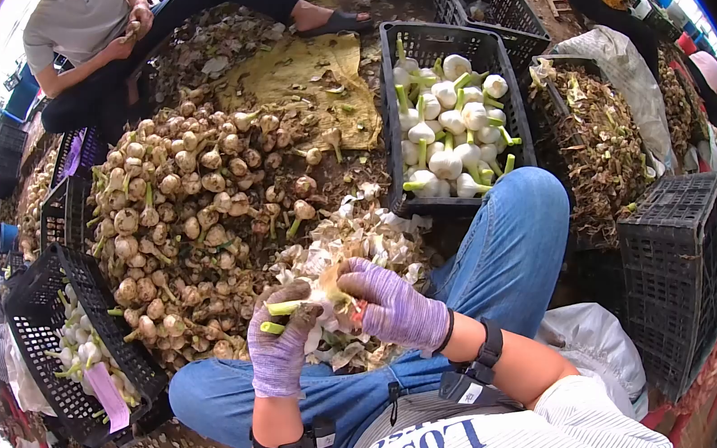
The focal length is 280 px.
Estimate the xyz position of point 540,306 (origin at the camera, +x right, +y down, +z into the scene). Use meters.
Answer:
(0.270, 0.115, 0.331)

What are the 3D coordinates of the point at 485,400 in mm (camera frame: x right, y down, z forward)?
(140, 187, 230)

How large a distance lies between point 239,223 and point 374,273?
532 mm

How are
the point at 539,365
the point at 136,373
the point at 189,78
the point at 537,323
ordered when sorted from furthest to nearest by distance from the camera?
the point at 189,78 → the point at 136,373 → the point at 537,323 → the point at 539,365

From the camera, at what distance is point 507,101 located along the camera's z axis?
21.44 inches

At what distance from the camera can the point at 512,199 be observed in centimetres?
34.8

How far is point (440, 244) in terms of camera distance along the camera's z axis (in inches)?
27.70

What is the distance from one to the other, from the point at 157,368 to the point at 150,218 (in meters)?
0.43

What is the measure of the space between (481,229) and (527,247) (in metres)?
0.08

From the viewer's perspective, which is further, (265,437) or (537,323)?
(537,323)

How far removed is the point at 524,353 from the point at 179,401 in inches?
20.27

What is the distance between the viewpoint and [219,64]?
32.20 inches

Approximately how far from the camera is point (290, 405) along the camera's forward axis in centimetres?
25.6

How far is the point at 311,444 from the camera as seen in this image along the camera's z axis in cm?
26.5

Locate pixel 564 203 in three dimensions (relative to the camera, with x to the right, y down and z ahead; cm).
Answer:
(30.4, -3.6, 32.4)

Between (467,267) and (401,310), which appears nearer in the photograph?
(401,310)

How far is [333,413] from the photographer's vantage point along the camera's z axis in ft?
1.12

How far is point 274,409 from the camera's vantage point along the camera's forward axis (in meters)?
0.24

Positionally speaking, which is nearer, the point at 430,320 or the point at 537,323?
the point at 430,320

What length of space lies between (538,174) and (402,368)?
0.35 metres

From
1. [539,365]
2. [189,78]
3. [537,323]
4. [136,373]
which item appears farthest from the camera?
[189,78]

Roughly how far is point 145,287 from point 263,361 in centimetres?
50.0

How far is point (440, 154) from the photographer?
1.661 ft
